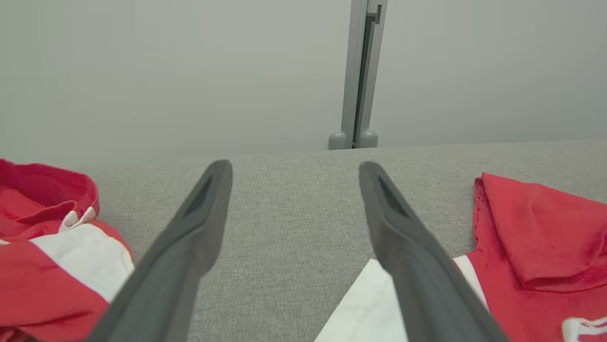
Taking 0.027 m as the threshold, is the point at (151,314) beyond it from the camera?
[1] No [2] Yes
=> 2
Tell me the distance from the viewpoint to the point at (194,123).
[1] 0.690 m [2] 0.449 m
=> 1
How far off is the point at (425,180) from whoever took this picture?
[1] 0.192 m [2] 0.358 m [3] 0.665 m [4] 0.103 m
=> 2
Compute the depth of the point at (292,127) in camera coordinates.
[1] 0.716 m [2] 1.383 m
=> 1
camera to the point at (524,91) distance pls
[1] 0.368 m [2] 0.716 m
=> 2
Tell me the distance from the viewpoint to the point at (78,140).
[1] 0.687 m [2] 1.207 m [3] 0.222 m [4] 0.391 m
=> 1
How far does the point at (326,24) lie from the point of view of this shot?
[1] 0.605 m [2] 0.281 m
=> 1
